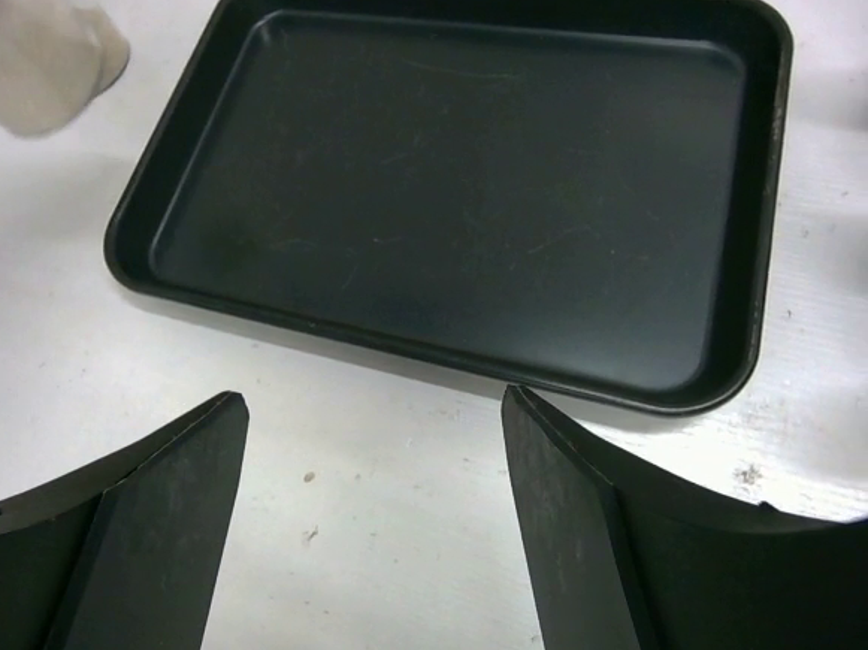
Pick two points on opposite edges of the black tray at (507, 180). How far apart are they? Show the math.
Actual span ≈ 34.0 cm
Edges: (150, 141), (772, 211)
Span in pixels = sqrt((772 - 150)^2 + (211 - 141)^2) = 626 px
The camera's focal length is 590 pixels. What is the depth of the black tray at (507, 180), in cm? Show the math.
Distance = focal length * actual span / span in pixels = 590 * 34.0 / 626 = 32.0 cm
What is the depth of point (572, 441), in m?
0.10
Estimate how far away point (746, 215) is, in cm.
28.3
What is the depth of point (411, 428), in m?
0.29
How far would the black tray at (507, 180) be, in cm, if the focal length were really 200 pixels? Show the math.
Distance = focal length * actual span / span in pixels = 200 * 34.0 / 626 = 10.9 cm
